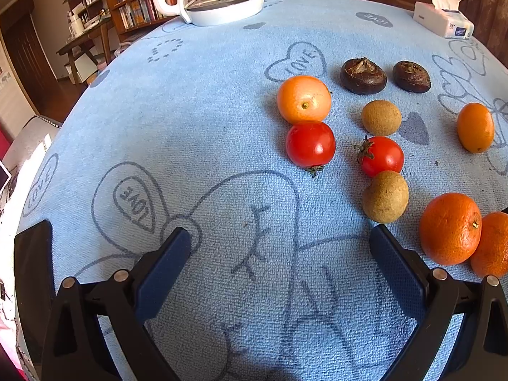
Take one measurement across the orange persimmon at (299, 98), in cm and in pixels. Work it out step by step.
Actual size ≈ 3.5 cm
Opposite edges: (277, 101), (331, 96)
Size in the image = √((331 − 277)² + (101 − 96)²) = 54 px
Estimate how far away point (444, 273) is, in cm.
6.1
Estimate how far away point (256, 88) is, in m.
0.182
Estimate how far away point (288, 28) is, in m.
0.257
